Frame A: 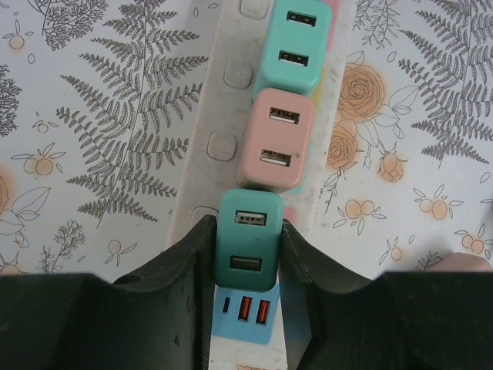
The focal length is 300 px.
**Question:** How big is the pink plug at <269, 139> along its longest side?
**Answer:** 4.1 cm

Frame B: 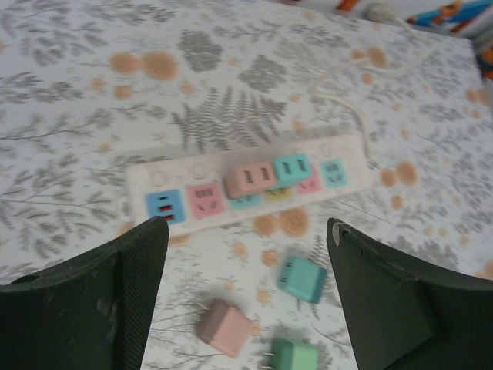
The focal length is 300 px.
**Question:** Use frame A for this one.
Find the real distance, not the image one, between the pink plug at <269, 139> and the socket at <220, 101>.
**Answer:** 5.8 cm

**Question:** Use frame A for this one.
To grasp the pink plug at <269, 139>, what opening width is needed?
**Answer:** 2.6 cm

